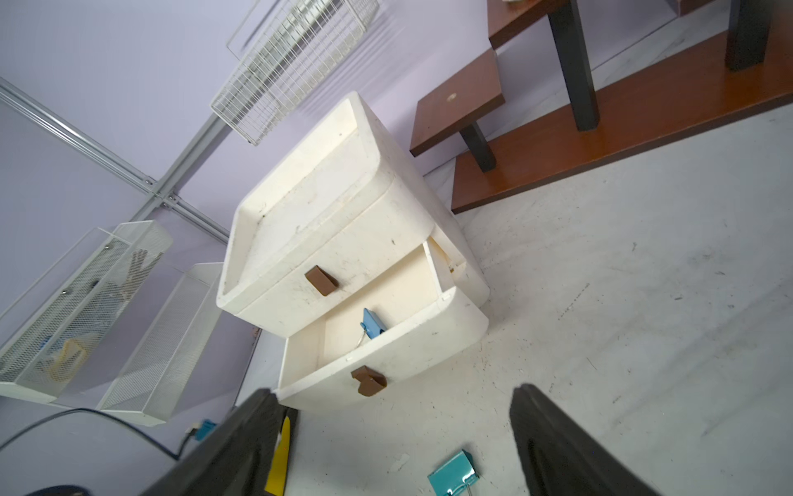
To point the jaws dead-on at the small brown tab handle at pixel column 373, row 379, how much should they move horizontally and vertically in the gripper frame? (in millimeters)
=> 22 mm to the left, 173 mm down
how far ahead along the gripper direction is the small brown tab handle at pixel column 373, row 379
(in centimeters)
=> ~14.8 cm
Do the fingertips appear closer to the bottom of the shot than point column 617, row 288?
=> yes
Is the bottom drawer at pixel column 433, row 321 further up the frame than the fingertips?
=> yes
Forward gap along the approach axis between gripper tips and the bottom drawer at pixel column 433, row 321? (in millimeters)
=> ~149 mm
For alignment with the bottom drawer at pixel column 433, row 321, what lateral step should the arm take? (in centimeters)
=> 3.9 cm to the right
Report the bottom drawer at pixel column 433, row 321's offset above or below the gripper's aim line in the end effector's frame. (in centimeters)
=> 9.7 cm down
